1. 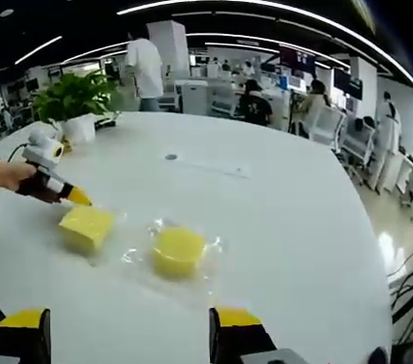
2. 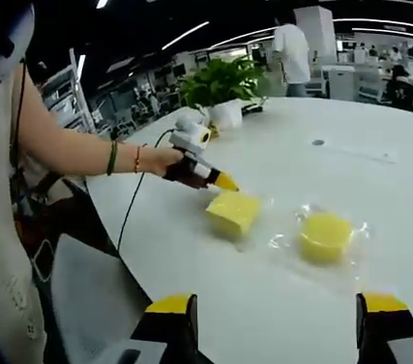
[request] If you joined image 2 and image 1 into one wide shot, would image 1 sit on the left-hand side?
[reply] No.
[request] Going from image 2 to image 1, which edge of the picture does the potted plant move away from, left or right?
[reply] Right.
